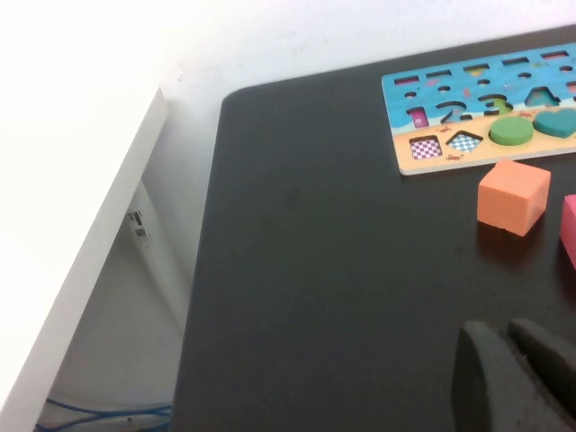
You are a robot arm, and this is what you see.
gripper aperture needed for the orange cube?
50 millimetres

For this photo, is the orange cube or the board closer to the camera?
the orange cube

